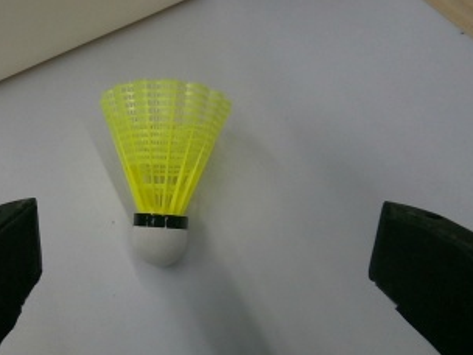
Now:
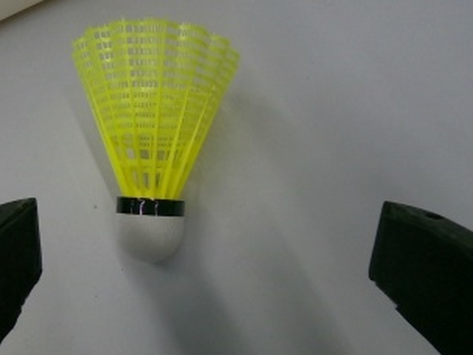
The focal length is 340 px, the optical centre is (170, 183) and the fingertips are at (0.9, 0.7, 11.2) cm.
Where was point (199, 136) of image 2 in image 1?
[200, 165]
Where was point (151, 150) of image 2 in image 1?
[163, 176]
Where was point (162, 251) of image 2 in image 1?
[170, 257]
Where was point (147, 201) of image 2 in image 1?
[158, 216]
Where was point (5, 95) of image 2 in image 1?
[36, 129]
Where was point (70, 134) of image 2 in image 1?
[92, 162]
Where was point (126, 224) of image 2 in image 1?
[141, 235]
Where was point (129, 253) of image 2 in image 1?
[143, 258]
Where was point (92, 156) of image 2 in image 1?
[110, 180]
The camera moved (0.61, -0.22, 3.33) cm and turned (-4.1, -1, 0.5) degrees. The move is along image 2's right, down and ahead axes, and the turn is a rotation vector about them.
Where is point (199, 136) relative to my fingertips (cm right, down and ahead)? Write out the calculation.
Same point in image 1: (200, 165)
Lens distortion: small
Without the rotation = (200, 165) rotated by (4.1, 1, -0.5) degrees = (206, 140)
Disparity in x = 206 - 199 = 7 px, too small to triangulate
Depth ≈ 12.2 cm
Right of the camera = (x - centre x) * depth / focal length = (199 - 170) * 12.2 / 340 = 1.0 cm
Down from the camera = (y - centre y) * depth / focal length = (136 - 183) * 12.2 / 340 = -1.7 cm
From the fingertips = (right, down, depth) - fingertips = (1.0, -1.7, 12.2) - (0.9, 0.7, 11.2) = (0.1, -2.4, 1.0) cm
Between the fingers? no
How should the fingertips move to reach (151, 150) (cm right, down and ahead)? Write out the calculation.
Same point in image 1: (163, 176)
Lens distortion: small
Without the rotation = (163, 176) rotated by (4.1, 1, -0.5) degrees = (169, 152)
Disparity in x = 169 - 151 = 18 px
Pixels from centre = 169 - 170 = -1 px
Depth = (focal length * move right - pixels from centre * move ahead) / disparity = (340 * 0.61 - (-1) * 3.33) / 18 = (207.4 - (-3.33)) / 18 = 210.73 / 18 = 11.7 cm
Right of the camera = (x - centre x) * depth / focal length = (151 - 170) * 11.7 / 340 = -0.7 cm
Down from the camera = (y - centre y) * depth / focal length = (150 - 183) * 11.7 / 340 = -1.1 cm
From the fingertips = (right, down, depth) - fingertips = (-0.7, -1.1, 11.7) - (0.9, 0.7, 11.2) = (-1.6, -1.8, 0.5) cm
Between the fingers? maybe
